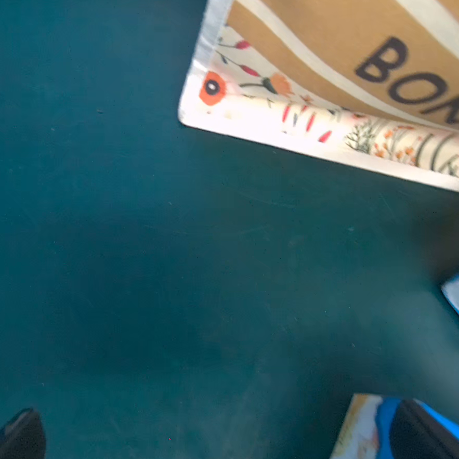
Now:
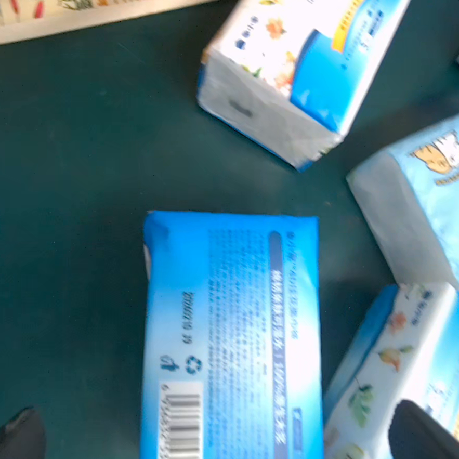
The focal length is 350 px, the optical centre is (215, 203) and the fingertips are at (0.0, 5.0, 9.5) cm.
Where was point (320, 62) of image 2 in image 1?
out of view
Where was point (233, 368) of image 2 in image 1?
out of view
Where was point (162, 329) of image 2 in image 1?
out of view
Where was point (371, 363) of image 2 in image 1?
out of view
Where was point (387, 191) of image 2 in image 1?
out of view
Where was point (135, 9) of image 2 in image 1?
[403, 171]
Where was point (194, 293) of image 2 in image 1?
out of view
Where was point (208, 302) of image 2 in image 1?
out of view
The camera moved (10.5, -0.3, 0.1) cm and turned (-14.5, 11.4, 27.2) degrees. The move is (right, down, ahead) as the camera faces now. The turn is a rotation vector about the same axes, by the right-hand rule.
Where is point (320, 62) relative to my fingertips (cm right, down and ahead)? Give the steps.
Match in image 1: out of view, so can't triangulate
Estimated depth ≈ 19.7 cm
Right of the camera ≈ 6.0 cm
Down from the camera ≈ -7.4 cm
From the fingertips = (right, down, depth) - fingertips = (6.0, -7.4, 19.7) - (0.0, 5.0, 9.5) = (6.0, -12.4, 10.2) cm
Between the fingers? no
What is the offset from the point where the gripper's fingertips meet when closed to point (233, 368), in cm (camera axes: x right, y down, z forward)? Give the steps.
Match in image 1: out of view, so can't triangulate
Estimated depth ≈ 16.1 cm
Right of the camera ≈ 0.8 cm
Down from the camera ≈ 7.1 cm
From the fingertips = (right, down, depth) - fingertips = (0.8, 7.1, 16.1) - (0.0, 5.0, 9.5) = (0.8, 2.1, 6.6) cm
Between the fingers? no
